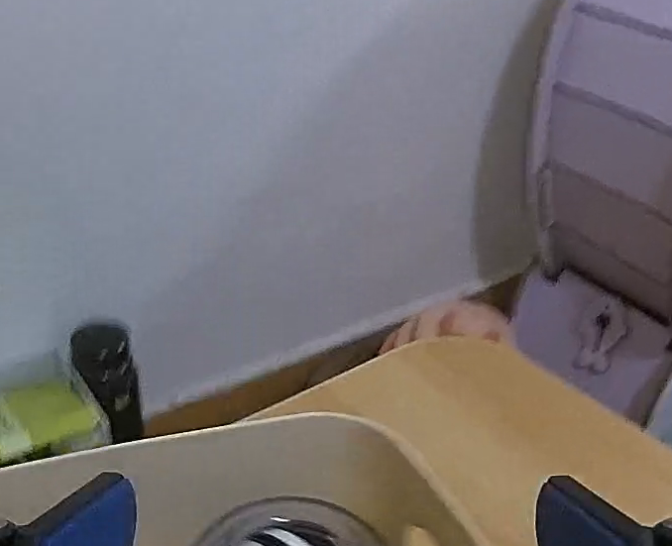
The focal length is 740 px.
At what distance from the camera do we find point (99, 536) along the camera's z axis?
11.5cm

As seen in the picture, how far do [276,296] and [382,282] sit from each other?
19.9 centimetres

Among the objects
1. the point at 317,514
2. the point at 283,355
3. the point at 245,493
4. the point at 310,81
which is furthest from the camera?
the point at 283,355

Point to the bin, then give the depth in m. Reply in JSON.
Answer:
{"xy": [315, 429], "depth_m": 0.234}

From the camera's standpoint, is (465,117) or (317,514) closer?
(317,514)

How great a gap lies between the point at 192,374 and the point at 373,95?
440 mm

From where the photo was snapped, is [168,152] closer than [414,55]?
Yes

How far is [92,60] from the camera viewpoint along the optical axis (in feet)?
2.29

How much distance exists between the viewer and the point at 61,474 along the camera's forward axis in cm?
20.8

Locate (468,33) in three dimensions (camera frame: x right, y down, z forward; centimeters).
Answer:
(18.8, -34.3, 100.6)

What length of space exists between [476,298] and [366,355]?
0.29 m

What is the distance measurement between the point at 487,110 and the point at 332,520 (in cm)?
98.5

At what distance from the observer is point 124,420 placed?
2.581 feet

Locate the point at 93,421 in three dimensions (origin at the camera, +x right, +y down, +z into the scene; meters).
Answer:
(-0.239, 0.145, 0.690)

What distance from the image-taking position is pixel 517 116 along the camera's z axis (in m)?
1.16

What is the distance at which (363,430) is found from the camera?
0.23 meters

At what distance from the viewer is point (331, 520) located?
0.21m

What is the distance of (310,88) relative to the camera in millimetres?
886
